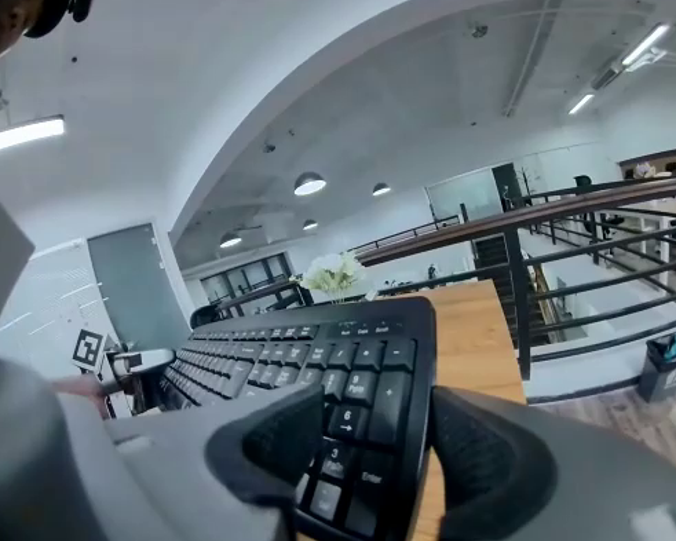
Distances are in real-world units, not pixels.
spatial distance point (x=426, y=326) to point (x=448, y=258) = 586 centimeters
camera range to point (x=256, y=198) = 532 centimeters
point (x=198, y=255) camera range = 475 centimeters
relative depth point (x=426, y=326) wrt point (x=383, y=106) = -318 centimeters
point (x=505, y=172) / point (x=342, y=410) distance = 671 centimeters
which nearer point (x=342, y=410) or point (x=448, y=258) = point (x=342, y=410)
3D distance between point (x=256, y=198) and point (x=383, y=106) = 373 centimeters
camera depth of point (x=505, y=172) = 426 centimeters
